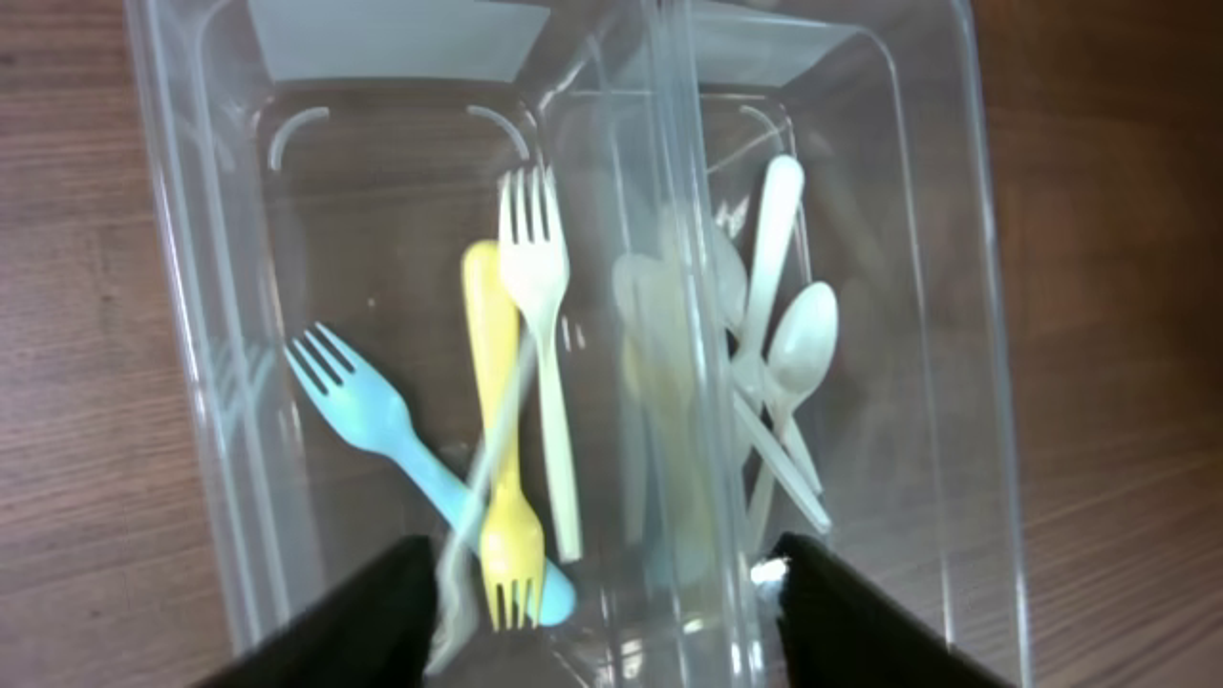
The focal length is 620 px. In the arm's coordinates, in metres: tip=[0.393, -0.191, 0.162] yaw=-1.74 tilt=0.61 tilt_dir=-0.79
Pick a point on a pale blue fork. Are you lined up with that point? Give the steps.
Pale blue fork: at (358, 402)
Where the gripper would land if lowered straight down: (452, 437)
Offset right in the picture: about -0.037 m
Offset up in the picture: about 0.016 m
Picture right, in the arm's axes = (cos(yaw), sin(yaw)) = (cos(-1.74), sin(-1.74)) = (-0.168, -0.986)
Picture up, in the arm's axes = (-sin(yaw), cos(yaw)) = (0.986, -0.168)
Move = offset right * picture right + offset up * picture up = -0.037 * (-0.168, -0.986) + 0.016 * (0.986, -0.168) = (0.022, 0.034) m
Target = tip + move = (0.393, -0.191) + (0.022, 0.034) = (0.415, -0.157) m
Length of the move = sqrt(0.022^2 + 0.034^2) = 0.040 m
Lined up (within 0.02 m)? 0.040 >= 0.02, so no
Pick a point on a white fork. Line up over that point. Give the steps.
White fork: at (532, 251)
Where the gripper would land if lowered straight down: (452, 437)
Offset right in the picture: about 0.028 m
Offset up in the picture: about 0.077 m
Picture right, in the arm's axes = (cos(yaw), sin(yaw)) = (cos(-1.74), sin(-1.74)) = (-0.168, -0.986)
Picture up, in the arm's axes = (-sin(yaw), cos(yaw)) = (0.986, -0.168)
Move = offset right * picture right + offset up * picture up = 0.028 * (-0.168, -0.986) + 0.077 * (0.986, -0.168) = (0.071, -0.041) m
Target = tip + move = (0.393, -0.191) + (0.071, -0.041) = (0.464, -0.232) m
Length of the move = sqrt(0.071^2 + (-0.041)^2) = 0.082 m
Lined up already (within 0.02 m)? 0.082 >= 0.02, so no
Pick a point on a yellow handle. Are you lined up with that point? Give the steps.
Yellow handle: at (490, 304)
Where the gripper would land if lowered straight down: (452, 437)
Offset right in the picture: about 0.012 m
Offset up in the picture: about 0.055 m
Picture right, in the arm's axes = (cos(yaw), sin(yaw)) = (cos(-1.74), sin(-1.74)) = (-0.168, -0.986)
Picture up, in the arm's axes = (-sin(yaw), cos(yaw)) = (0.986, -0.168)
Move = offset right * picture right + offset up * picture up = 0.012 * (-0.168, -0.986) + 0.055 * (0.986, -0.168) = (0.052, -0.021) m
Target = tip + move = (0.393, -0.191) + (0.052, -0.021) = (0.445, -0.212) m
Length of the move = sqrt(0.052^2 + (-0.021)^2) = 0.056 m
Lined up (within 0.02 m)? 0.056 >= 0.02, so no
